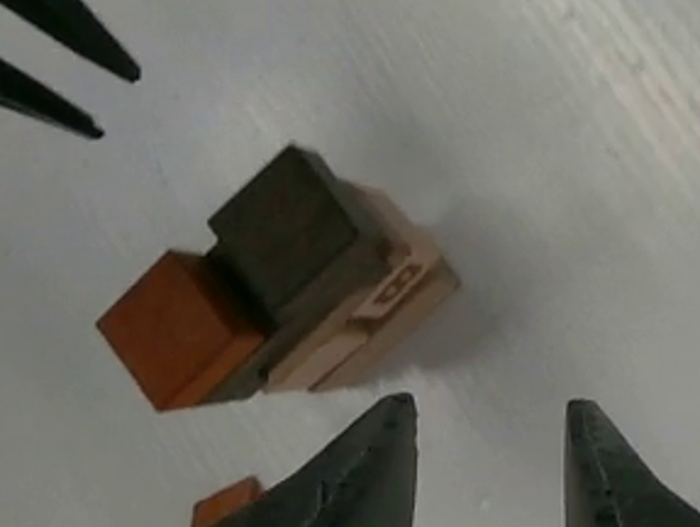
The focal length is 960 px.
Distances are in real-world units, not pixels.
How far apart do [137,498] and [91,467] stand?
2.4 centimetres

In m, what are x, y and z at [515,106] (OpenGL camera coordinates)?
(0.059, 0.055, -0.336)

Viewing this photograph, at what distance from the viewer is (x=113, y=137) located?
40.3 cm

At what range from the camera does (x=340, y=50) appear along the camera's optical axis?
0.365m

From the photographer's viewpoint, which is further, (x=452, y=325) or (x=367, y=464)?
(x=452, y=325)

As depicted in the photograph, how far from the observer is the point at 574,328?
0.322 metres

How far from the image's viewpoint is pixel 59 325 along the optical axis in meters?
0.409

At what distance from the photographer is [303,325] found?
0.261 metres

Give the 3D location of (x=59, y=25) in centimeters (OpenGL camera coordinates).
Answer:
(-6.2, 5.1, -22.4)

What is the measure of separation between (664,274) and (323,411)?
13.5 centimetres

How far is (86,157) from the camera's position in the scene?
40.8cm

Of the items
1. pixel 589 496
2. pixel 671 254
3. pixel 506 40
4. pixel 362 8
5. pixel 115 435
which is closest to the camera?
pixel 589 496

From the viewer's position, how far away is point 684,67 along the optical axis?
0.312 metres

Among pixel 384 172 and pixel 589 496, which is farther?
pixel 384 172

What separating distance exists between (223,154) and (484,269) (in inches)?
4.46

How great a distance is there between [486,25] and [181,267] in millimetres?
156

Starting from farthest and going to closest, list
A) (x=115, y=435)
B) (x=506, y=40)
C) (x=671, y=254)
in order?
1. (x=115, y=435)
2. (x=506, y=40)
3. (x=671, y=254)

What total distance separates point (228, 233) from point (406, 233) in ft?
0.243

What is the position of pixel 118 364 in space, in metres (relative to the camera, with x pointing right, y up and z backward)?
(-0.089, -0.040, -0.397)

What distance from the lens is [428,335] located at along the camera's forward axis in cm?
34.5

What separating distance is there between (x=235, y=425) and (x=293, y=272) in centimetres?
15.5

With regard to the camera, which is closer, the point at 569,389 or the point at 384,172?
the point at 569,389

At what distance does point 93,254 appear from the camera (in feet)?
1.325
